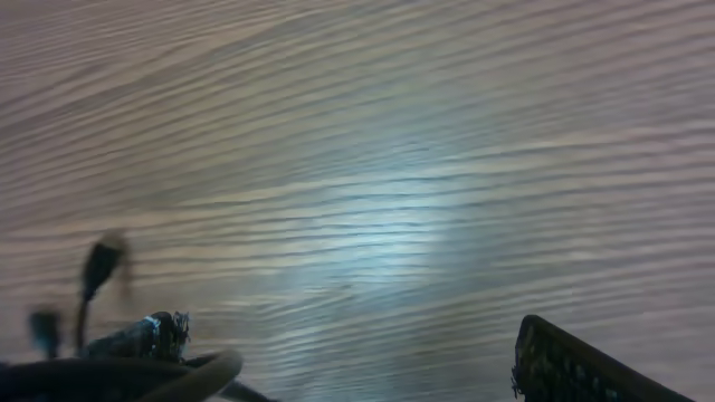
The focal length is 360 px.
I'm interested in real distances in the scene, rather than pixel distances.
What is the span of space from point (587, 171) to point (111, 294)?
1.002ft

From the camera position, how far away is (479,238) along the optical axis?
0.208 m

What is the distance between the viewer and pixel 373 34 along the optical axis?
243 millimetres

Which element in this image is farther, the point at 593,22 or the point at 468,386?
the point at 593,22

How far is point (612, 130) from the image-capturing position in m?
0.208

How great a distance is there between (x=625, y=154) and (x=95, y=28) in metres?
0.382

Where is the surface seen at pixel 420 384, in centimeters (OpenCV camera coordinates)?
(3.7, 10.2, 19.8)

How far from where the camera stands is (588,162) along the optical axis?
8.14 inches

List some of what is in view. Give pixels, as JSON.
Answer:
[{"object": "cable", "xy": [168, 377]}]

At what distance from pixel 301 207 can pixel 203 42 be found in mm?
146

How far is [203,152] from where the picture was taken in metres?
0.246

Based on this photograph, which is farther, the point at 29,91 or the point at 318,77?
the point at 29,91

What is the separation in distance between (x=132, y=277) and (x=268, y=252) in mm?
95

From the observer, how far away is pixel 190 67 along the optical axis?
0.261 meters

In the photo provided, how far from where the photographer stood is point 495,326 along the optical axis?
0.198 m

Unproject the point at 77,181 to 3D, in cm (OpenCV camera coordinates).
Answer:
(-19.8, -1.3, 25.7)

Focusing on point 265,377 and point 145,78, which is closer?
point 265,377

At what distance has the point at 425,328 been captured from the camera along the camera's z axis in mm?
203
